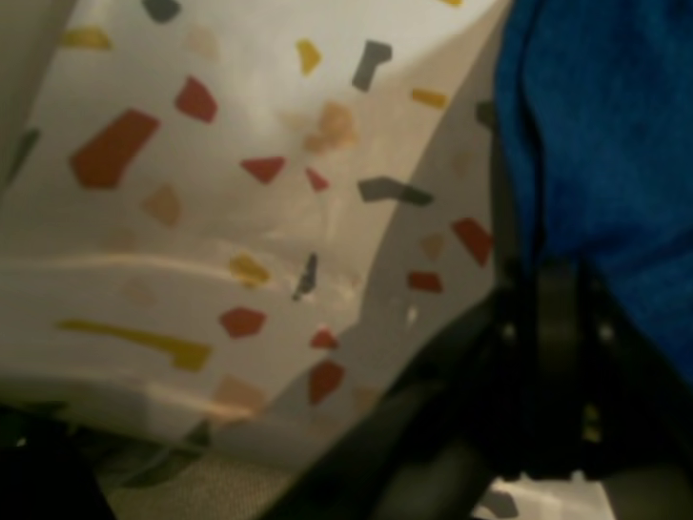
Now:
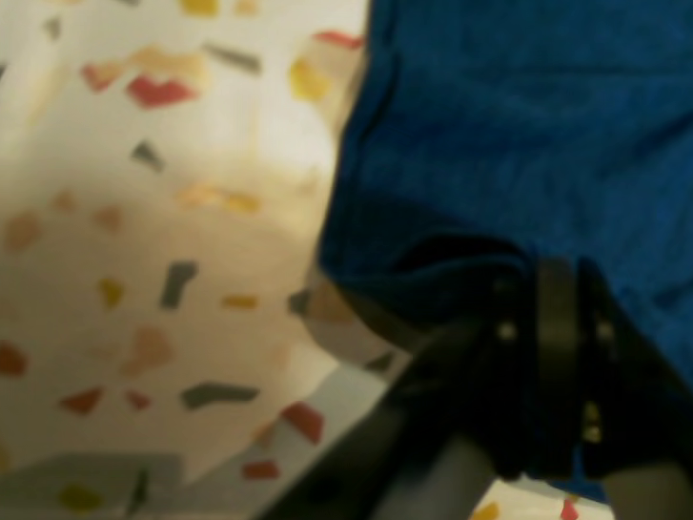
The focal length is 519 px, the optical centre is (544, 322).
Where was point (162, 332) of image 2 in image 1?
[350, 113]
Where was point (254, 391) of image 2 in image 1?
[429, 197]
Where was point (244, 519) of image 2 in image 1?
[407, 327]
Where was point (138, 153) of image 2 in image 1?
out of view
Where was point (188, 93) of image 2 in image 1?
out of view
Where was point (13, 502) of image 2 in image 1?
[182, 257]
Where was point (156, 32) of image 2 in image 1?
out of view
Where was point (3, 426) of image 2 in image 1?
[181, 173]
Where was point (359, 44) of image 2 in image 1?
out of view
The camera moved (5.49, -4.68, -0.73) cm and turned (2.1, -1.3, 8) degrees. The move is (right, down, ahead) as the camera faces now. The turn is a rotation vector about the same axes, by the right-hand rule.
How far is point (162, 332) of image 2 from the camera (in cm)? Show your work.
Match in image 1: (350, 113)
Lens distortion: small
With the camera's turn undone = (350, 113) rotated by (-2.1, 1.3, -8) degrees = (340, 164)
Parallax in x = 340 - 162 = 178 px
Pixels from centre = 340 - 544 = -204 px
Depth = (focal length × move right - pixels from centre × move ahead) / parallax = (519 × 5.49 - (-204) × (-0.73)) / 178 = (2849.31 - 148.92) / 178 = 2700.39 / 178 = 15.2 cm
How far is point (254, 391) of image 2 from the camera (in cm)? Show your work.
Match in image 1: (429, 197)
Lens distortion: small
With the camera's turn undone = (429, 197) rotated by (-2.1, 1.3, -8) degrees = (427, 234)
Parallax in x = 427 - 254 = 173 px
Pixels from centre = 427 - 544 = -117 px
Depth = (focal length × move right - pixels from centre × move ahead) / parallax = (519 × 5.49 - (-117) × (-0.73)) / 173 = (2849.31 - 85.41) / 173 = 2763.9 / 173 = 16.0 cm
